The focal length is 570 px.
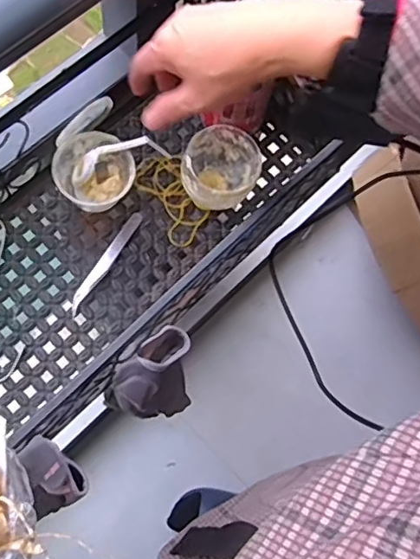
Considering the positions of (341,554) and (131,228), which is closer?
(341,554)

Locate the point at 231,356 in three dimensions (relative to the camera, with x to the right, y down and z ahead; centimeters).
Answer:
(5.4, 19.6, 145.6)

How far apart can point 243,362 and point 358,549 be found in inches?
49.20

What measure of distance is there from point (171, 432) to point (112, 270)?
93.4 cm

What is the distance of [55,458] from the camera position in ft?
1.38

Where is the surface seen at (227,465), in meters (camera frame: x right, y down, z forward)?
(0.041, 0.452, 1.383)

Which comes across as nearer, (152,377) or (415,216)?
(152,377)

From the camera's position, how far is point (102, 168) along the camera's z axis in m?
0.53

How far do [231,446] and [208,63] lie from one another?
115.8 centimetres

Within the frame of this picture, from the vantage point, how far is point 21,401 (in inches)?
19.06

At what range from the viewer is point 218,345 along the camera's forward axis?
1.45 meters

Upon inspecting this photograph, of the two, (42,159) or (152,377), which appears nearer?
(152,377)

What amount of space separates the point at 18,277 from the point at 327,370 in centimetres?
131.1

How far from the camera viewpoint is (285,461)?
143.1 centimetres

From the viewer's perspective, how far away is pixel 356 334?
5.471 feet

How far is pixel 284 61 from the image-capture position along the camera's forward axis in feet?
1.19

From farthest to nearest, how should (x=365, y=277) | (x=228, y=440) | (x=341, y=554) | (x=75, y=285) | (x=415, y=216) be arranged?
(x=365, y=277) → (x=228, y=440) → (x=415, y=216) → (x=75, y=285) → (x=341, y=554)

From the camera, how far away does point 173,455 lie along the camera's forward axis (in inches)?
53.96

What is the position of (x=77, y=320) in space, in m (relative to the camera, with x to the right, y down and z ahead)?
(-0.120, 0.037, 0.509)

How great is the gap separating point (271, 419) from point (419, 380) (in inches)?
18.67

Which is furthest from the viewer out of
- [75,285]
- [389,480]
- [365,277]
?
[365,277]

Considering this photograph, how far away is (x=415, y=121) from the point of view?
350 mm
